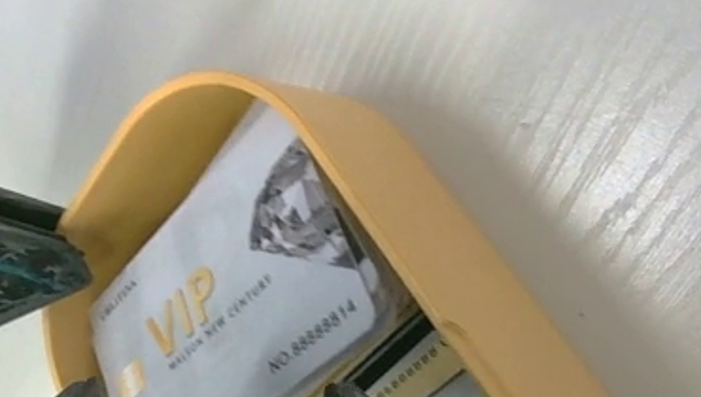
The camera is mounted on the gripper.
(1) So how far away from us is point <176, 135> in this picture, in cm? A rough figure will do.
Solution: The depth is 19cm.
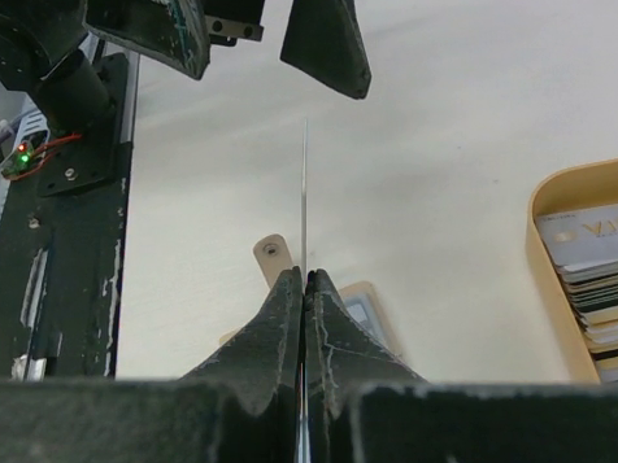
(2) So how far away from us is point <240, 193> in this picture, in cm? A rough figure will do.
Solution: The depth is 45cm.
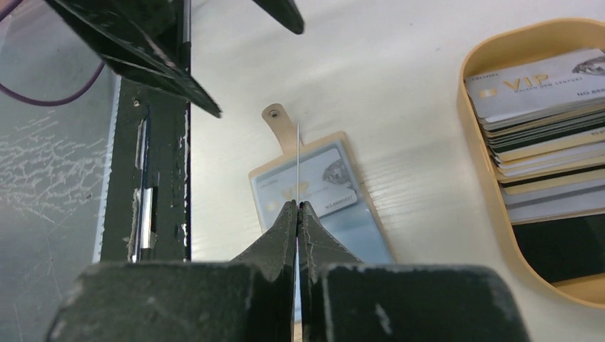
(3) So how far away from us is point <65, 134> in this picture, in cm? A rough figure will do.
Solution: The depth is 45cm.
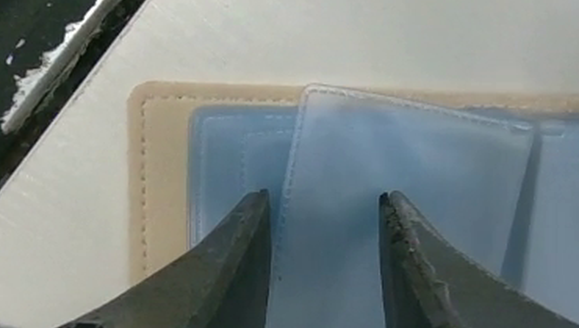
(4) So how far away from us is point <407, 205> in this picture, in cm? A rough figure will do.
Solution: The depth is 13cm.
